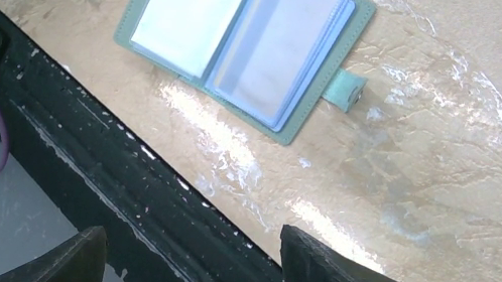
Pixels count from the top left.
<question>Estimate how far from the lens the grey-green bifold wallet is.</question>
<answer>0.275m</answer>
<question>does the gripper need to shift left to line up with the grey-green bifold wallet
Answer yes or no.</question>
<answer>no</answer>
